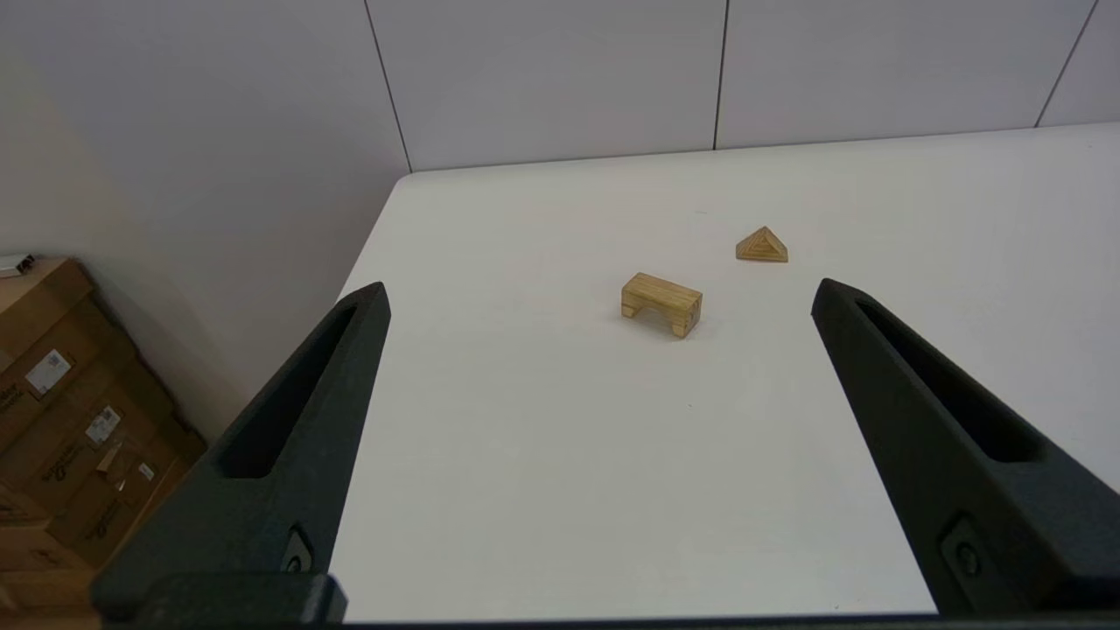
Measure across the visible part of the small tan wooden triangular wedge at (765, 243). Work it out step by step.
True size: about 4.1 cm
Edges: (739, 242), (783, 244)
Size in pixels = sqrt((783 - 739)^2 + (244 - 242)^2) = 44 px
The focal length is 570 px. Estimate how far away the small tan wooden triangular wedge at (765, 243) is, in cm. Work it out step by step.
Depth = focal length * true size / size in pixels = 570 * 4.1 / 44 = 53.1 cm
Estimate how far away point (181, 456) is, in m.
1.158
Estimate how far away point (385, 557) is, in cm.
33.9
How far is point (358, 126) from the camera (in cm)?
69.8
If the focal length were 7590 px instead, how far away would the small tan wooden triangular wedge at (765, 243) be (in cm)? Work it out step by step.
Depth = focal length * true size / size in pixels = 7590 * 4.1 / 44 = 707.2 cm
